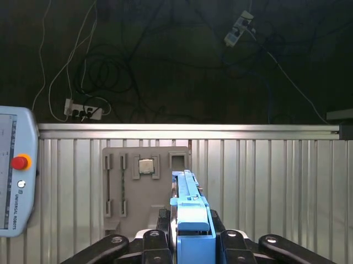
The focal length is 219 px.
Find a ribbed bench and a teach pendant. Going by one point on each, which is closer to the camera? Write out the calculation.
Ribbed bench: pixel (276, 187), depth ~ 54.2 cm
Teach pendant: pixel (17, 187), depth ~ 48.8 cm
Comparison: 48.8 < 54.2
Closer: teach pendant
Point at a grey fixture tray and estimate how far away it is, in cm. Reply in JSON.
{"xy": [129, 189], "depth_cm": 52.2}
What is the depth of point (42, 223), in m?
0.526
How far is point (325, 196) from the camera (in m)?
0.547
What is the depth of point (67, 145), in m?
0.527
